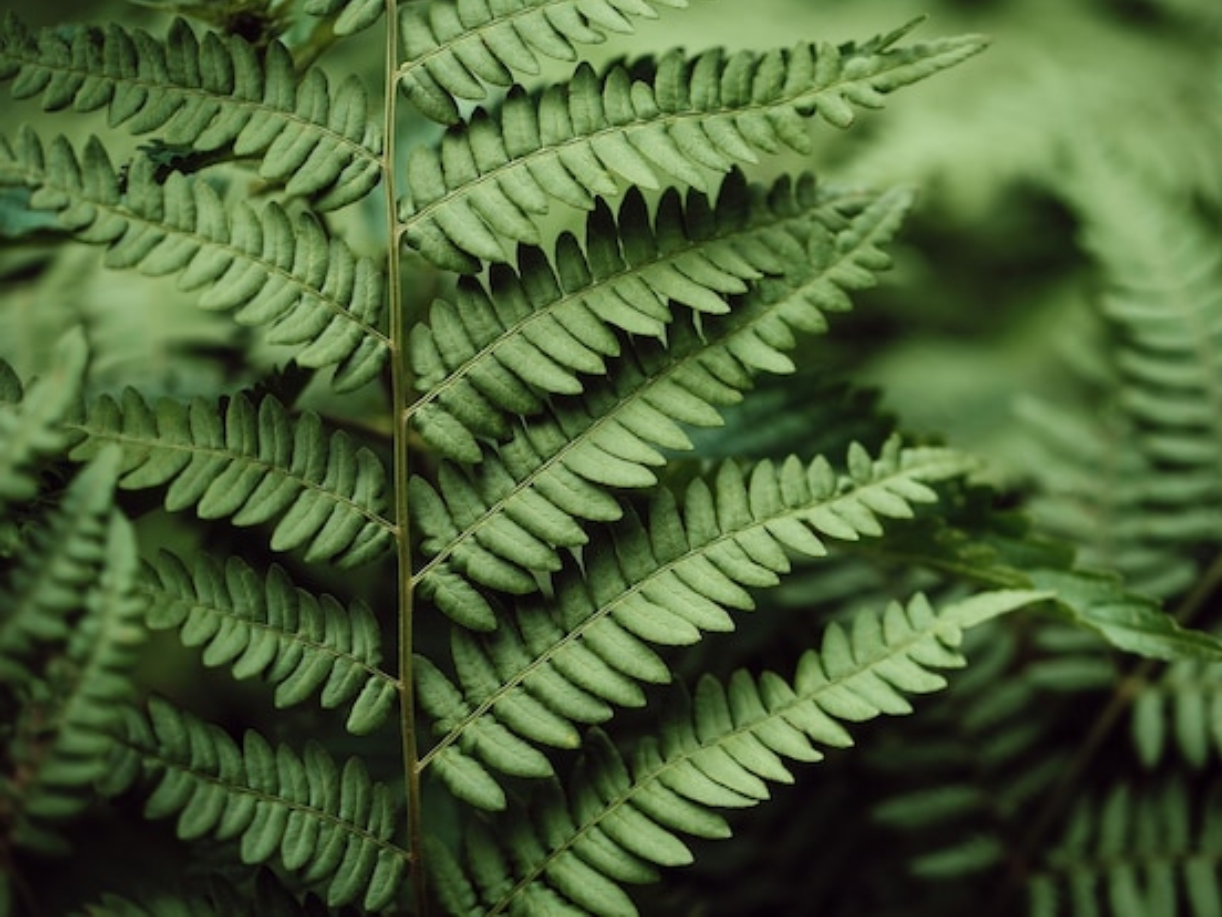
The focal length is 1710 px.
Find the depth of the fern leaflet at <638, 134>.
About 10 inches.
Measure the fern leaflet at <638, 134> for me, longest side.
About 3 inches.
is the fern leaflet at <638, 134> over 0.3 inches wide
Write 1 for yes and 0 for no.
1
